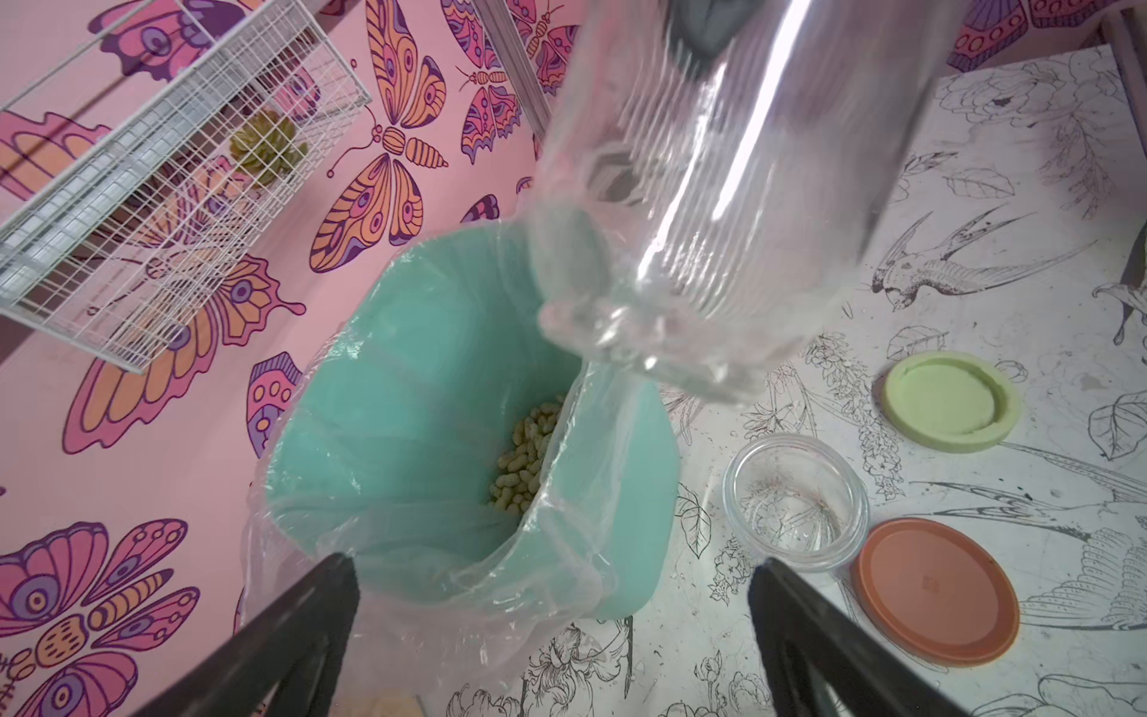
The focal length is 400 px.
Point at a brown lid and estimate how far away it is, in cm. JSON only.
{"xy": [934, 588], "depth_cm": 27.0}
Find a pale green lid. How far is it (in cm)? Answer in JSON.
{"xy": [953, 404], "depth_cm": 32.3}
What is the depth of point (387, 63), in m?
0.549
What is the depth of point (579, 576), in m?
0.166
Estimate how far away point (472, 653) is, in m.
0.154
